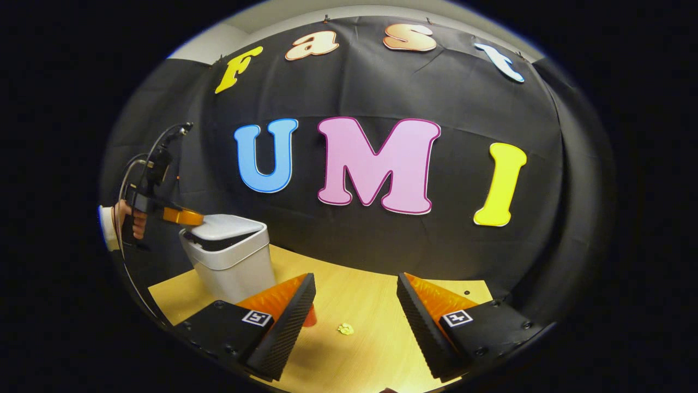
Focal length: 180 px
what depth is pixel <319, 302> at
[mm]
503 mm
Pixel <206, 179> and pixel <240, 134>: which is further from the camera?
Pixel <206, 179>
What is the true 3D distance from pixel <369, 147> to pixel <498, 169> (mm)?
445 mm
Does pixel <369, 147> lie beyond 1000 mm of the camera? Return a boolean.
False
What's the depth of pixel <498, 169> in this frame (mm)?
409 mm
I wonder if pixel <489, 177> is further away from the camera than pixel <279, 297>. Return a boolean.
True
